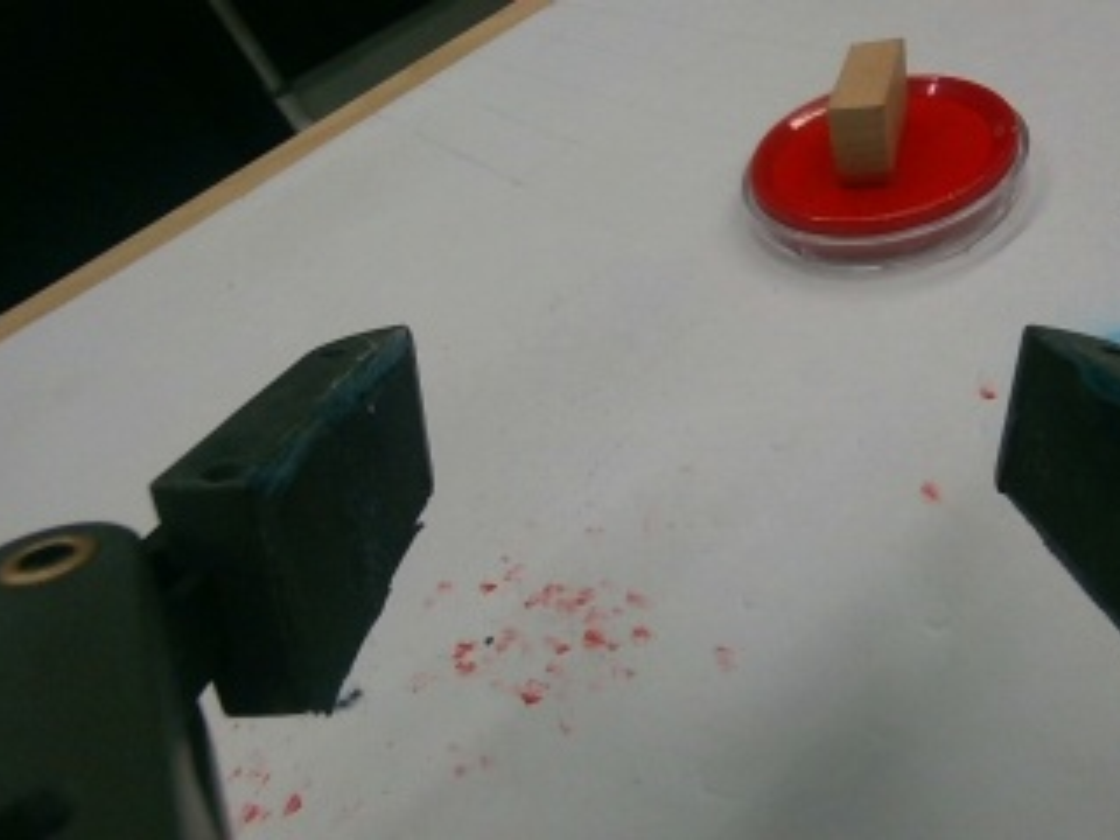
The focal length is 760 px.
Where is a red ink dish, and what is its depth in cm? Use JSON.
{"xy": [925, 215], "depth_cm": 19.4}
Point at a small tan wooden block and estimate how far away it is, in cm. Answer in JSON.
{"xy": [869, 96], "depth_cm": 19.3}
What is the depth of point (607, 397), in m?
0.203
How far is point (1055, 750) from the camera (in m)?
0.120
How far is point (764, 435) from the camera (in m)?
0.179
